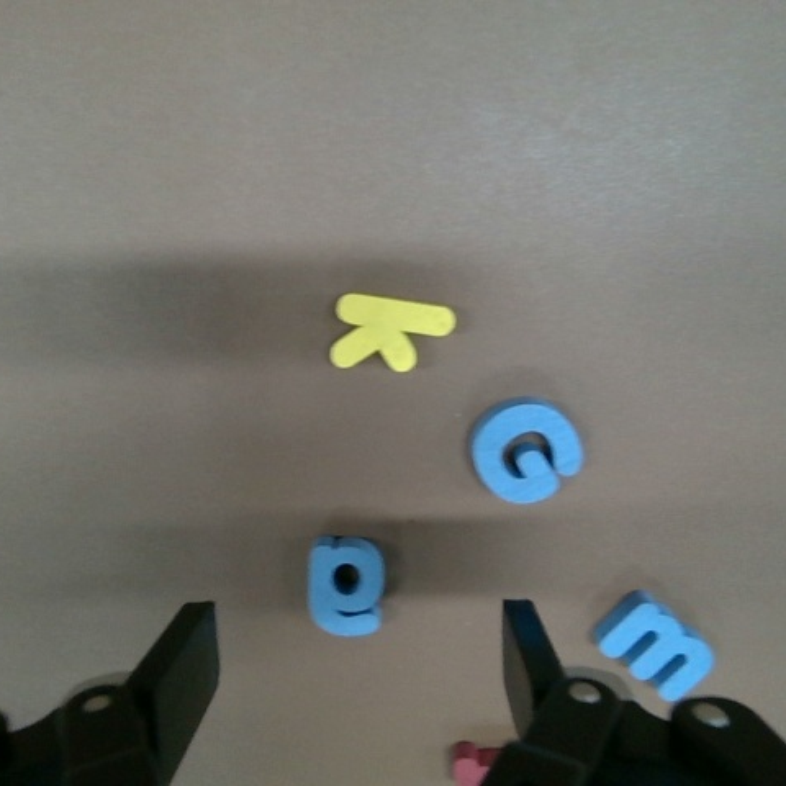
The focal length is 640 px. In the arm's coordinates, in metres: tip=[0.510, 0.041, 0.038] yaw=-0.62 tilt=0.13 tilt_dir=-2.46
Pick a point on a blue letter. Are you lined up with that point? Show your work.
Blue letter: at (347, 582)
Where the gripper would land: (368, 552)
Error right in the picture ≈ -0.009 m
Error up in the picture ≈ -0.014 m
Picture right, in the arm's axes = (cos(yaw), sin(yaw)) = (cos(-0.62), sin(-0.62)) = (0.814, -0.581)
Picture up, in the arm's axes = (-sin(yaw), cos(yaw)) = (0.581, 0.814)
Move = error right · picture right + error up · picture up = -0.009 · (0.814, -0.581) + (-0.014) · (0.581, 0.814) = (-0.015, -0.006) m
New position = tip + move = (0.510, 0.041) + (-0.015, -0.006) = (0.495, 0.035) m
Distance to move = √((-0.015)² + (-0.006)²) = 0.016 m
Lined up (within 0.02 m)? 0.016 < 0.02, so yes
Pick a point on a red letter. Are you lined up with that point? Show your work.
Red letter: at (475, 760)
Where the gripper would land: (368, 552)
Error right in the picture ≈ 0.035 m
Error up in the picture ≈ -0.084 m
Picture right, in the arm's axes = (cos(yaw), sin(yaw)) = (cos(-0.62), sin(-0.62)) = (0.814, -0.581)
Picture up, in the arm's axes = (-sin(yaw), cos(yaw)) = (0.581, 0.814)
Move = error right · picture right + error up · picture up = 0.035 · (0.814, -0.581) + (-0.084) · (0.581, 0.814) = (-0.020, -0.089) m
New position = tip + move = (0.510, 0.041) + (-0.020, -0.089) = (0.490, -0.048) m
Distance to move = √((-0.020)² + (-0.089)²) = 0.091 m
Lined up (within 0.02 m)? 0.091 ≥ 0.02, so no
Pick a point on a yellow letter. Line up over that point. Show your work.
Yellow letter: at (390, 331)
Where the gripper would land: (368, 552)
Error right in the picture ≈ 0.008 m
Error up in the picture ≈ 0.071 m
Picture right, in the arm's axes = (cos(yaw), sin(yaw)) = (cos(-0.62), sin(-0.62)) = (0.814, -0.581)
Picture up, in the arm's axes = (-sin(yaw), cos(yaw)) = (0.581, 0.814)
Move = error right · picture right + error up · picture up = 0.008 · (0.814, -0.581) + 0.071 · (0.581, 0.814) = (0.048, 0.053) m
New position = tip + move = (0.510, 0.041) + (0.048, 0.053) = (0.558, 0.094) m
Distance to move = √(0.048² + 0.053²) = 0.072 m
Lined up before moving (within 0.02 m)? 0.072 ≥ 0.02, so no
